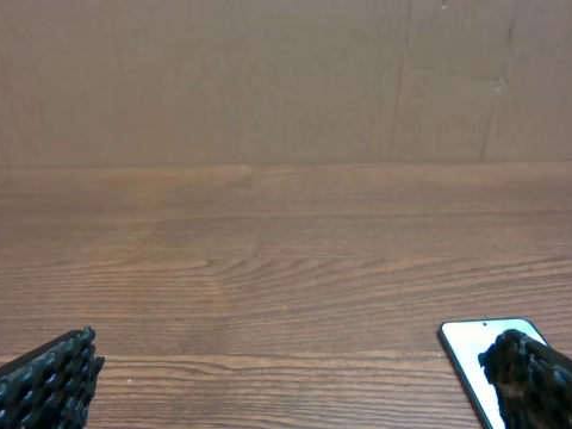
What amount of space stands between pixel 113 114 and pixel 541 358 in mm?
621

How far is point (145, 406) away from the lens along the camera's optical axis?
0.858 ft

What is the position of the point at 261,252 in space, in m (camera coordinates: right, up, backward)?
(-0.026, -0.040, -0.415)

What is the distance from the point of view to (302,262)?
0.398 meters

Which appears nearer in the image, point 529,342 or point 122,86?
point 529,342

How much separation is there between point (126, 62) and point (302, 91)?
0.836ft

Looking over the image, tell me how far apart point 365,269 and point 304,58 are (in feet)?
1.062

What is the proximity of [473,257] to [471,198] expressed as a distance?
0.136 meters

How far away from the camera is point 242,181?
56.3cm

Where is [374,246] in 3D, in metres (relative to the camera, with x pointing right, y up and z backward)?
(0.096, -0.034, -0.421)

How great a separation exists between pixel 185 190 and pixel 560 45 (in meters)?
0.564

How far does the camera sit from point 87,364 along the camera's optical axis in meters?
0.087

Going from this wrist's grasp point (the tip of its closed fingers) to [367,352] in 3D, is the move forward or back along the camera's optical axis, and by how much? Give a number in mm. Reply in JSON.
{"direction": "forward", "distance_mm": 204}

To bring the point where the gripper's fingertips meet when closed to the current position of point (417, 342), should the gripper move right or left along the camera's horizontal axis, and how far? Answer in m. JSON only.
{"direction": "right", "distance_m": 0.106}

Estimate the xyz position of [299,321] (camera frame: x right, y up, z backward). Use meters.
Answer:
(0.011, -0.090, -0.327)

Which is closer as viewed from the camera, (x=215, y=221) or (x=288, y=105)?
(x=215, y=221)

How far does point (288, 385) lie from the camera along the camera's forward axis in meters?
0.275

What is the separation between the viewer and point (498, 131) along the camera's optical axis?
0.600m

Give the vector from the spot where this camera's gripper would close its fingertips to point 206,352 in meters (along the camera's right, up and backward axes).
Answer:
(-0.060, -0.074, -0.206)

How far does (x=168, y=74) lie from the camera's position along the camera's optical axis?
55.8cm

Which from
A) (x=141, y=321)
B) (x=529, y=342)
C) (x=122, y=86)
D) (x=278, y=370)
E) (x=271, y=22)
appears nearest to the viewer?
(x=529, y=342)

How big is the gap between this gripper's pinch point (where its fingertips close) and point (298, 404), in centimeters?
19.3

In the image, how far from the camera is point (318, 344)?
1.003ft

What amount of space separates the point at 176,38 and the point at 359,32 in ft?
0.829

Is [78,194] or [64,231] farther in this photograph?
[78,194]

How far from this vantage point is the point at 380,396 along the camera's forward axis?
0.266 metres

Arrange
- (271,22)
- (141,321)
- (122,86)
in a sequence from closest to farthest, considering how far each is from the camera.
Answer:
(141,321), (271,22), (122,86)
